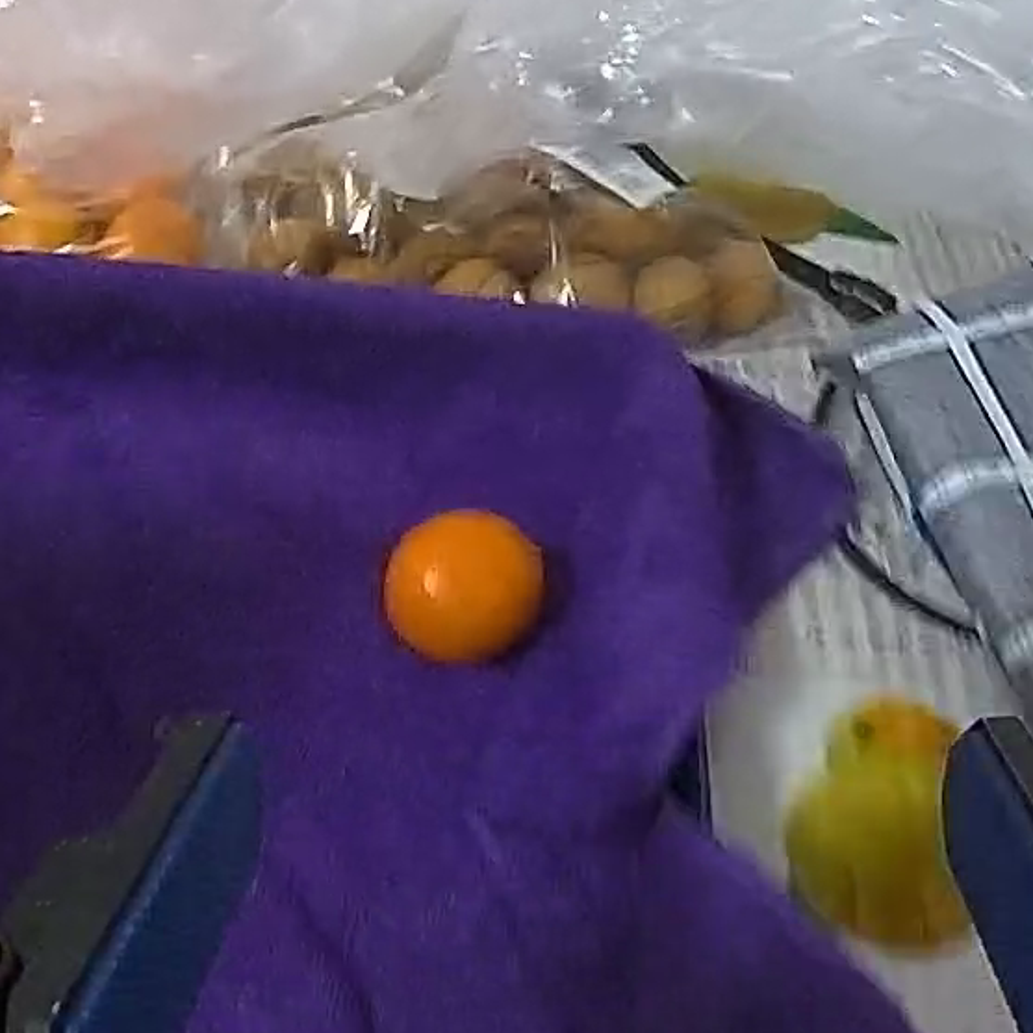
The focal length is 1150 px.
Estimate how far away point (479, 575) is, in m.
0.23
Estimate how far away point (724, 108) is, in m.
0.26
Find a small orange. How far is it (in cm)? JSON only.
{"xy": [470, 575], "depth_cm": 22.9}
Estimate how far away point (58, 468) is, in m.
0.26
